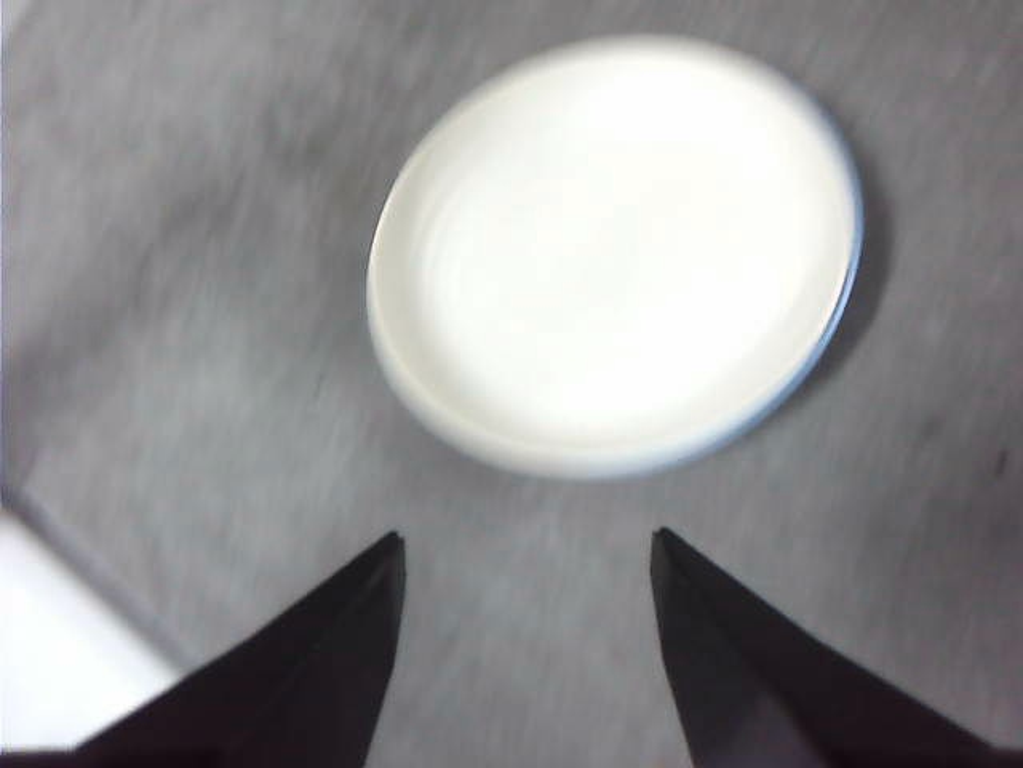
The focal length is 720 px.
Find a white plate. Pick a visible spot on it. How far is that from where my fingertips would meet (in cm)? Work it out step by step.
Where the fingertips would meet: pixel (530, 554), depth ~ 12.3 cm
White plate: pixel (616, 247), depth ~ 32.7 cm
Ahead = object depth - fingertip depth = 32.7 - 12.3 = 20.4 cm
Right of the fingertips ~ 4.1 cm
Down from the fingertips ~ -9.1 cm
Distance = sqrt(ahead**2 + right**2 + down**2) = sqrt(20.4**2 + 4.1**2 + (-9.1)**2) = 22.7 cm
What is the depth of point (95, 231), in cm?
47.8
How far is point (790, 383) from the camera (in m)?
0.262
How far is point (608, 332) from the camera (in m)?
0.316
